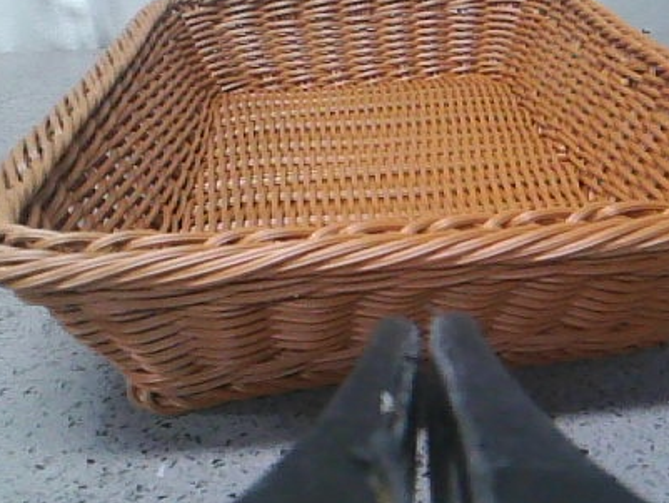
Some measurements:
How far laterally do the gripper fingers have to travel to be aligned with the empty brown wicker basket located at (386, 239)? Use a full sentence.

Centering the tool tip on the empty brown wicker basket calls for a sideways translation of 6 mm left.

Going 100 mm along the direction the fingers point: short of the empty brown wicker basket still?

No.

